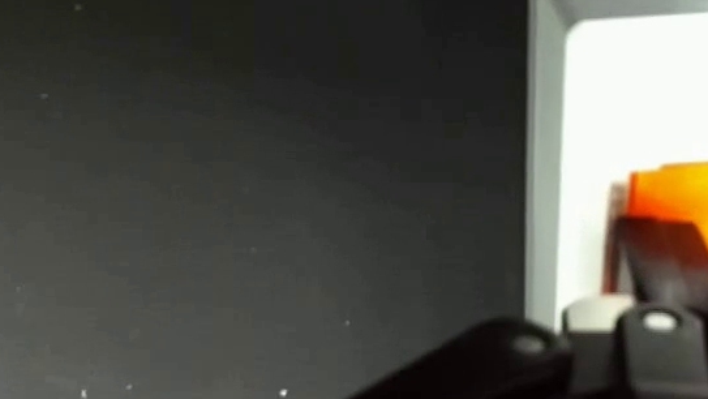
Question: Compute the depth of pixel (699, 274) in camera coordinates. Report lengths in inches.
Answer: approximately 5.5 inches

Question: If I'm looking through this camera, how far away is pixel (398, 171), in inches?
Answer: approximately 7.9 inches

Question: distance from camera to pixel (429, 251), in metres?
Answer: approximately 0.214 metres

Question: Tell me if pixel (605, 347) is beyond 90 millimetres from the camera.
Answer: yes

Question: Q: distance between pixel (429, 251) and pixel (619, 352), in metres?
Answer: approximately 0.097 metres

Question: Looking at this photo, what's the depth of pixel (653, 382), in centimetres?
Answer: approximately 10.4 centimetres

